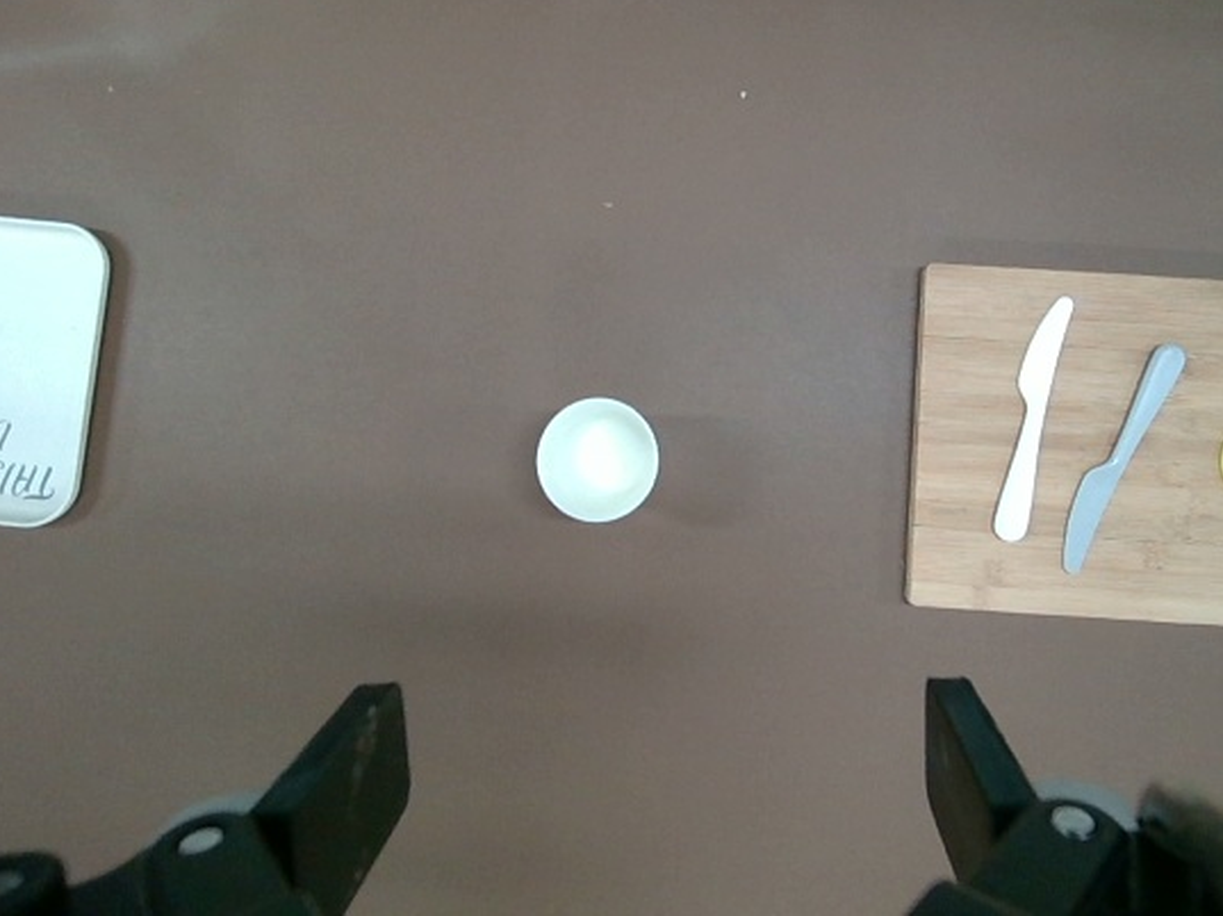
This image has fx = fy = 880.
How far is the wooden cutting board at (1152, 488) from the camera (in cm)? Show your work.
Actual span ≈ 23.7 cm
Edge pixels: (1145, 618), (1165, 279)
Span in the image = √((1165 − 1145)² + (618 − 279)²) = 340 px
Distance from the camera = focal length × actual span ÷ span in the image = 880 × 23.7 ÷ 340 = 61.3 cm
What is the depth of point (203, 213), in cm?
64.2
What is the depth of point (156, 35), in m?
0.65
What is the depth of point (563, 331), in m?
0.63
